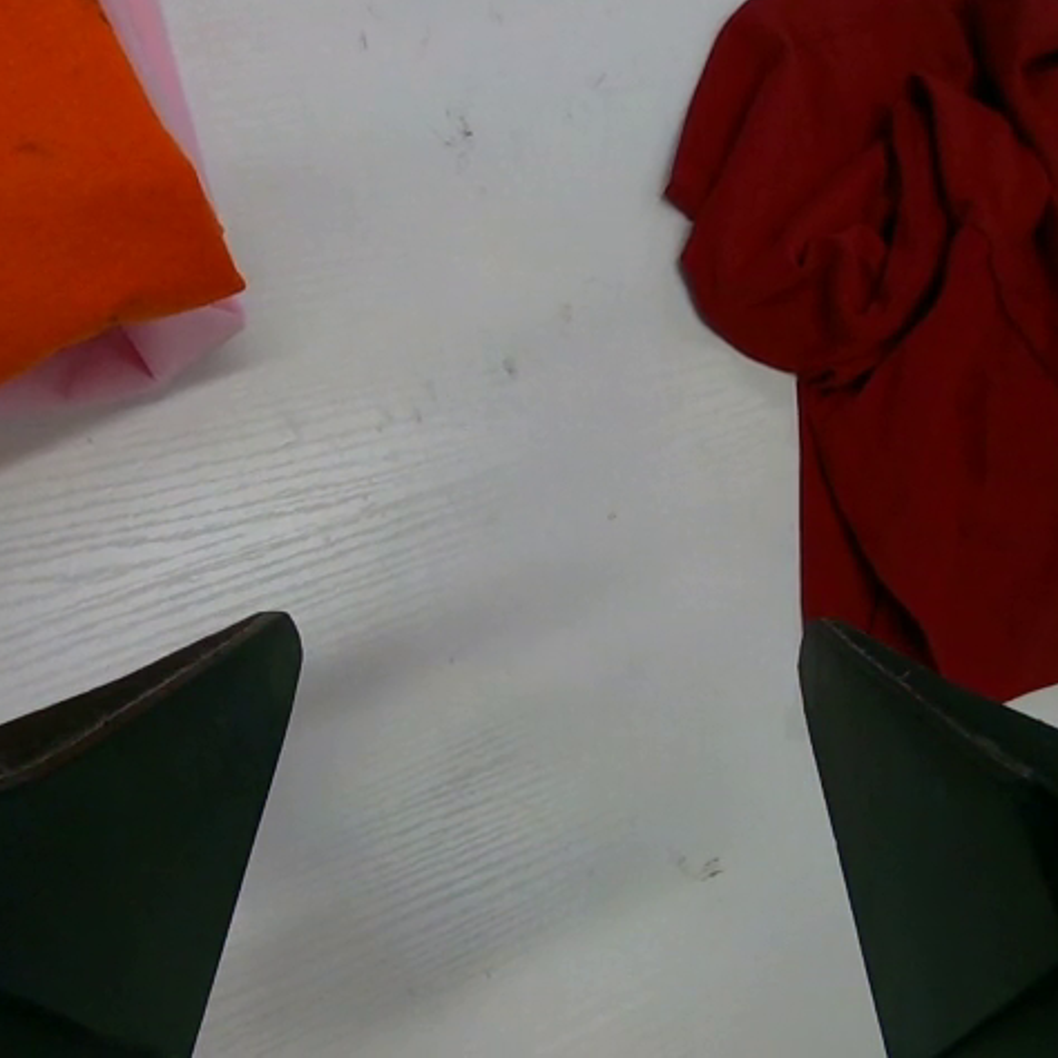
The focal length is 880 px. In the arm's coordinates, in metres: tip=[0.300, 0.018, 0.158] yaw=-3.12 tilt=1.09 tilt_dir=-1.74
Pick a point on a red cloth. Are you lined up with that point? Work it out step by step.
Red cloth: pixel (998, 210)
Spot straight below the gripper: (410, 659)
Gap right in the picture ≈ 0.208 m
Gap up in the picture ≈ 0.172 m
Picture right, in the arm's axes = (cos(yaw), sin(yaw)) = (cos(-3.12), sin(-3.12)) = (-1.000, -0.022)
Picture up, in the arm's axes = (-sin(yaw), cos(yaw)) = (0.022, -1.000)
Move = gap right · picture right + gap up · picture up = 0.208 · (-1.000, -0.022) + 0.172 · (0.022, -1.000) = (-0.204, -0.177) m
New position = tip + move = (0.300, 0.018) + (-0.204, -0.177) = (0.096, -0.159) m
Distance to move = √((-0.204)² + (-0.177)²) = 0.270 m
Lined up (within 0.02 m)? 0.270 ≥ 0.02, so no
